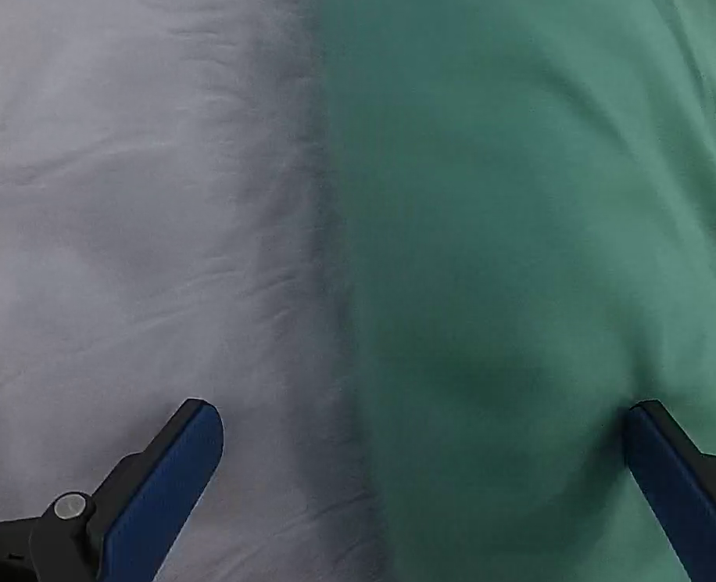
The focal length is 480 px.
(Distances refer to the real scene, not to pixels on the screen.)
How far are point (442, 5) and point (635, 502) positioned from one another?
12.7 cm

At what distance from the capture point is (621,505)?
9.4 cm

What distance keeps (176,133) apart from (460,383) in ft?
0.291

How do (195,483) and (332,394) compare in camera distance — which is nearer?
(195,483)

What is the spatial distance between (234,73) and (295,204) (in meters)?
0.039

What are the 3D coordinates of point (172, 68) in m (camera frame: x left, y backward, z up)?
(0.050, -0.110, 0.057)

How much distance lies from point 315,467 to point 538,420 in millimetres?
54

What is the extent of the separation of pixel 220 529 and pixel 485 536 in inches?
2.44

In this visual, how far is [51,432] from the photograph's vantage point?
9.3 centimetres

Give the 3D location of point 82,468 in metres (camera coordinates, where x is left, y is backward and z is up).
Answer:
(0.065, -0.094, -0.041)

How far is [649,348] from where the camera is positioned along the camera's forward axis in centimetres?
9.8

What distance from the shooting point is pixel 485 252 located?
9.3 cm

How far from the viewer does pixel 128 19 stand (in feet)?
0.350

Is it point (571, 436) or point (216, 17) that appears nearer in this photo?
point (571, 436)

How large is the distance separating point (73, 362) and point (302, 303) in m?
0.058

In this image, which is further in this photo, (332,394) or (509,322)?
(332,394)

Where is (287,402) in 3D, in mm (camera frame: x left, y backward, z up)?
(17, -111, -26)

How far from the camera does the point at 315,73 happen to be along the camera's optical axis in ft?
0.399

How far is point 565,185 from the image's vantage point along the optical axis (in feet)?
0.306

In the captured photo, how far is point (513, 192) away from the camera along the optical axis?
0.093m

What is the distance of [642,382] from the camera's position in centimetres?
9.7
